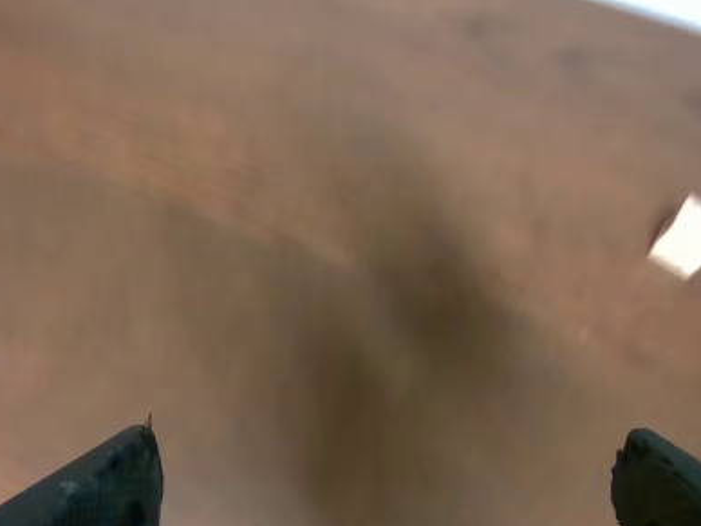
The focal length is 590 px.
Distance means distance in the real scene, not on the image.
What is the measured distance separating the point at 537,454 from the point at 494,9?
358mm

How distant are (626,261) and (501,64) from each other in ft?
0.603

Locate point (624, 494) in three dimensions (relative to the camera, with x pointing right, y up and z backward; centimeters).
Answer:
(4.4, -3.7, -9.1)

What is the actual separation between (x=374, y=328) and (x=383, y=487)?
0.284 ft

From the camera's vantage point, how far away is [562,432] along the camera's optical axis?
0.318 m

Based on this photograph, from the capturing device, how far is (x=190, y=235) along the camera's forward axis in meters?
0.359

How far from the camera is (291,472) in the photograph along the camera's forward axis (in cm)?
30.0

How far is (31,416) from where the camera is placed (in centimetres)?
30.4

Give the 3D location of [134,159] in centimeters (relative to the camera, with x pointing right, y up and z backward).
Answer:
(-13.7, 6.6, -38.2)

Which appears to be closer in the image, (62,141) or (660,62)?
(62,141)

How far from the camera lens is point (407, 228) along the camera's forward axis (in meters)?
0.373

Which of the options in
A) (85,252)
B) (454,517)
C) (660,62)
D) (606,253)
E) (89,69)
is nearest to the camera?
(454,517)

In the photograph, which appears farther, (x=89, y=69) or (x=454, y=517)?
(x=89, y=69)

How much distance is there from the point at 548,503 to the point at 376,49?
0.334 metres

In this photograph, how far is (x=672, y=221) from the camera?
1.217ft

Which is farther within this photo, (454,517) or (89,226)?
(89,226)

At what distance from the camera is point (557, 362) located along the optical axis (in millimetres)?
337

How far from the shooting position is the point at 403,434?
0.312 meters

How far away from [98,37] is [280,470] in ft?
1.085

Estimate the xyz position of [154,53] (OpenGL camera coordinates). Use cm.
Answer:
(-13.9, 15.0, -42.6)

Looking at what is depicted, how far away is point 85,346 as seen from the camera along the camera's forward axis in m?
0.323

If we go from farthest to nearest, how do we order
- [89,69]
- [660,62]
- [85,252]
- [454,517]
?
[660,62], [89,69], [85,252], [454,517]

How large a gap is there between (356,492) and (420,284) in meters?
0.124
